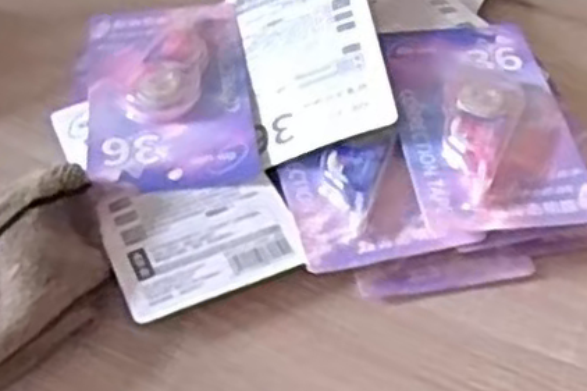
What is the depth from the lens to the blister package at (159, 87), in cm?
56.3
